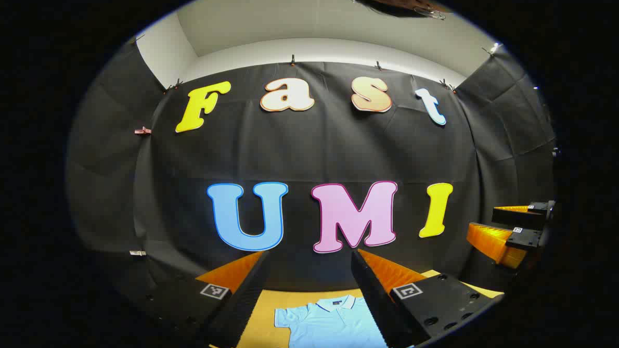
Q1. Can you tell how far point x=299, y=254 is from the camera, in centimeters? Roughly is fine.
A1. The distance between the lens and point x=299, y=254 is 62 cm.

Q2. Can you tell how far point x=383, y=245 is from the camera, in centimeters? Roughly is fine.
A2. The distance between the lens and point x=383, y=245 is 63 cm.

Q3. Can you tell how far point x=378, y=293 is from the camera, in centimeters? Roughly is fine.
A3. The distance between the lens and point x=378, y=293 is 7 cm.

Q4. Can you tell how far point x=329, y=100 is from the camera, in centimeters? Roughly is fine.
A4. The distance between the lens and point x=329, y=100 is 70 cm.

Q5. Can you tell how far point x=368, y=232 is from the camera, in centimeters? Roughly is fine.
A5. The distance between the lens and point x=368, y=232 is 63 cm.

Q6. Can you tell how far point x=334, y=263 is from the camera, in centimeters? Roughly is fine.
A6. The distance between the lens and point x=334, y=263 is 62 cm.

